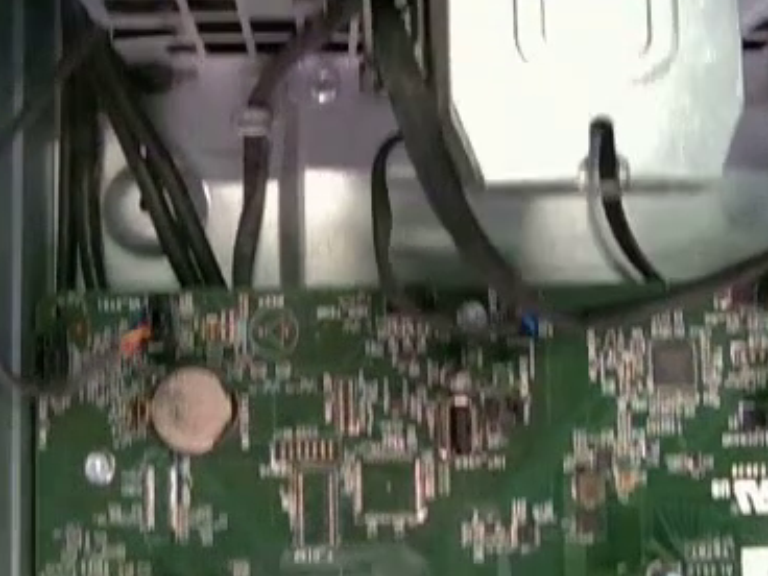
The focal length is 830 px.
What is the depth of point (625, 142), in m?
0.13
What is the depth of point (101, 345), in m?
0.21
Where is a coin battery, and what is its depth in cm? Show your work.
Pixel: (190, 405)
Endpoints: (160, 440), (221, 379)
Size in the image = √((221 - 160)² + (440 - 379)²) = 86 px
Physical size ≈ 2.1 cm
Distance from the camera = focal length × physical size / size in the image = 830 × 2.1 / 86 = 20.3 cm
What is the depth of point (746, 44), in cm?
22.0
